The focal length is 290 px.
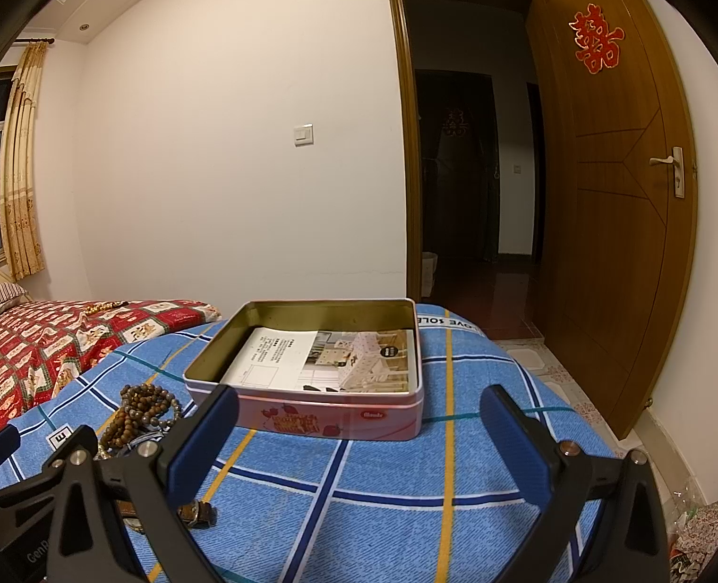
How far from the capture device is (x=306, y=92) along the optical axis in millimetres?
1057

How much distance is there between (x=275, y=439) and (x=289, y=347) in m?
0.130

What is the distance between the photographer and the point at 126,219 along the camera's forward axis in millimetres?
1320

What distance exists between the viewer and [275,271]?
136.8 cm

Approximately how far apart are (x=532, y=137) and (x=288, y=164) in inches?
100.36

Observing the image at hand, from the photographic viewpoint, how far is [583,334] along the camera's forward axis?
3.174 ft

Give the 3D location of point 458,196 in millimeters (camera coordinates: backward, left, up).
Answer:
(-2591, -961, 932)

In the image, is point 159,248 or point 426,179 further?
point 426,179

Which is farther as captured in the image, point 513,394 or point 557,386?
point 557,386

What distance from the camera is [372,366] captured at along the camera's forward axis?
0.276 metres

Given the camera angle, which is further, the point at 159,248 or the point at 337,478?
the point at 159,248

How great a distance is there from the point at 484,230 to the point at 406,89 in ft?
6.539

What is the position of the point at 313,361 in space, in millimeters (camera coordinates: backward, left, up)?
(-290, 47, -72)

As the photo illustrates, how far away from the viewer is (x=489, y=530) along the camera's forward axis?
11.0 centimetres

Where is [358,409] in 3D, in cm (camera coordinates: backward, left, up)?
(-18.2, 0.0, -7.9)

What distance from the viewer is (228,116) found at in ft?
3.642

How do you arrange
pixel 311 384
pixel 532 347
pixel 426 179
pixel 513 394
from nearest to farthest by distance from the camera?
1. pixel 513 394
2. pixel 311 384
3. pixel 532 347
4. pixel 426 179

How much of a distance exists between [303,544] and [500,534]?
114 mm

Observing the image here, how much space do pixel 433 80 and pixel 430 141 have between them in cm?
68.9

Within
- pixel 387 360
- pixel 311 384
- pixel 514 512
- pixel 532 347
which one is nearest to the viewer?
pixel 514 512

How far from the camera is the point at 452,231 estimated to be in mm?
2716

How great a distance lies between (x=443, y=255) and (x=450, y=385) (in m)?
2.715

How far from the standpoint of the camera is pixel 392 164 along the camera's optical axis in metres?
1.152
